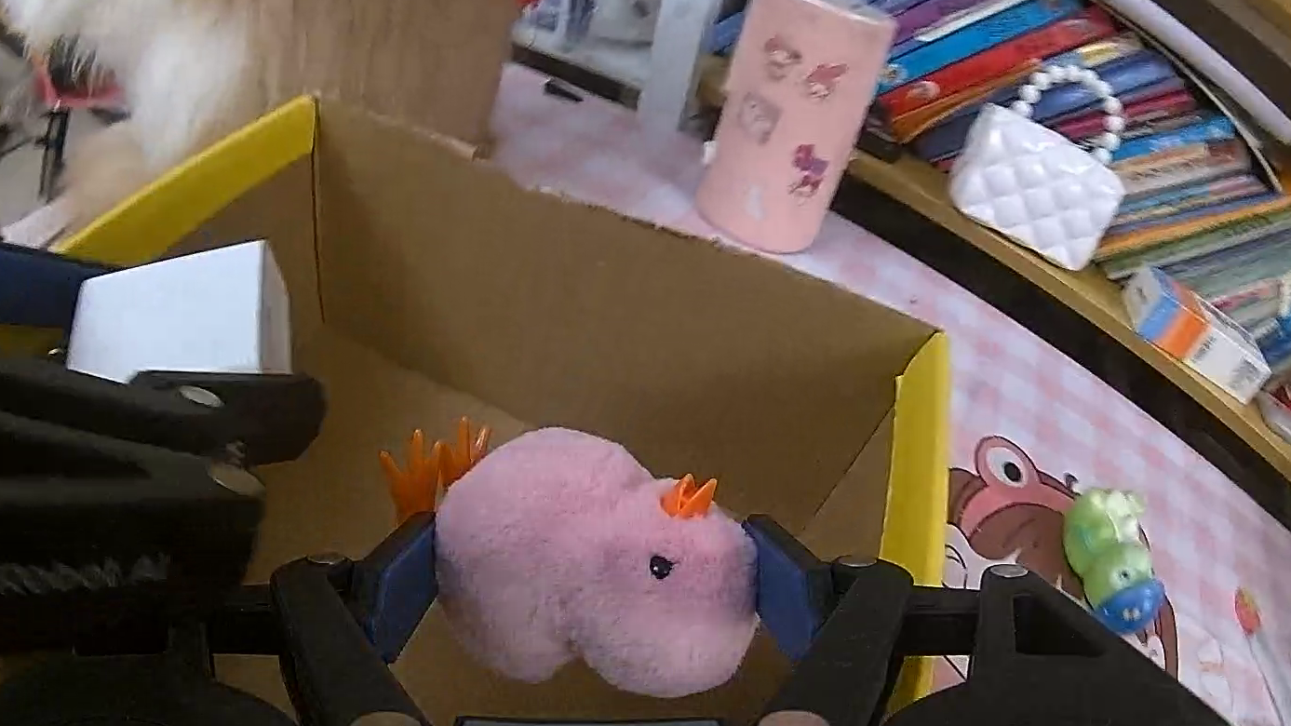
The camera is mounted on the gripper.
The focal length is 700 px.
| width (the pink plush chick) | 2.4 inches. |
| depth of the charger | 5.4 inches. |
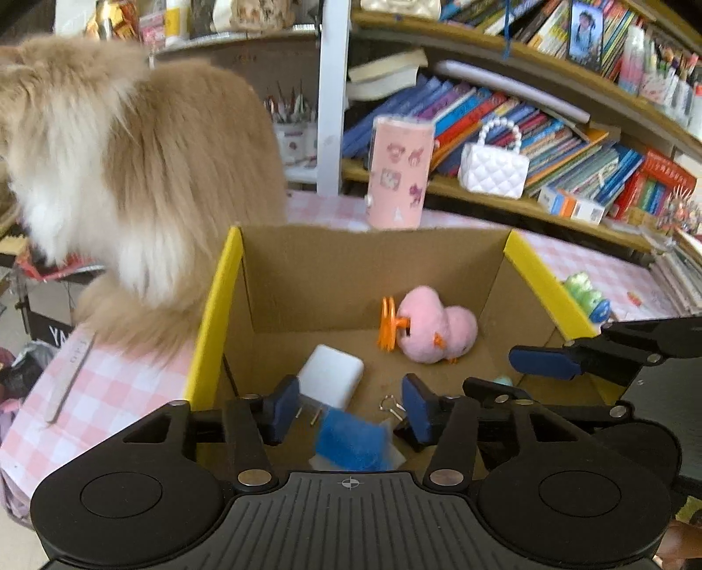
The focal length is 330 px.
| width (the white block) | 1.8 inches. |
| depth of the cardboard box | 10.9 inches. |
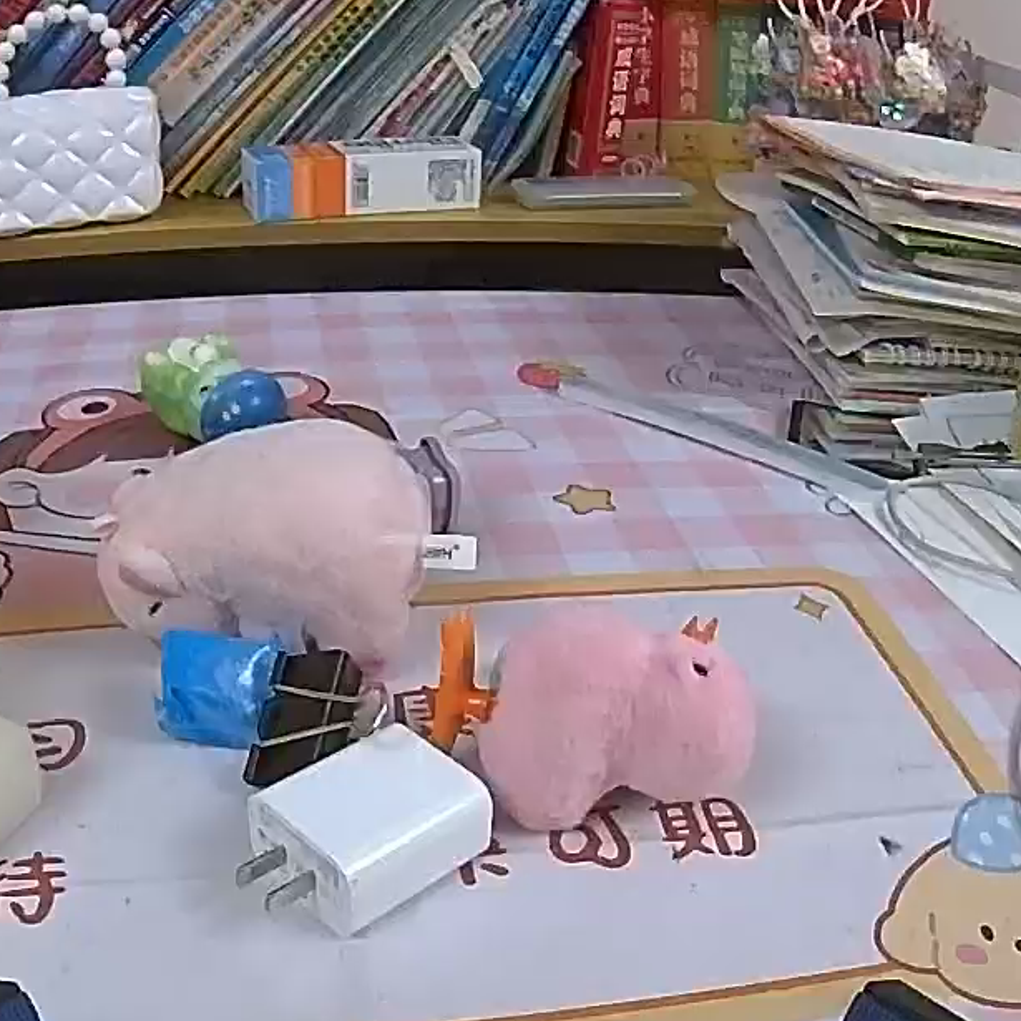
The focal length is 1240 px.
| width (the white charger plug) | 1.8 inches. |
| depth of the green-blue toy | 21.4 inches. |
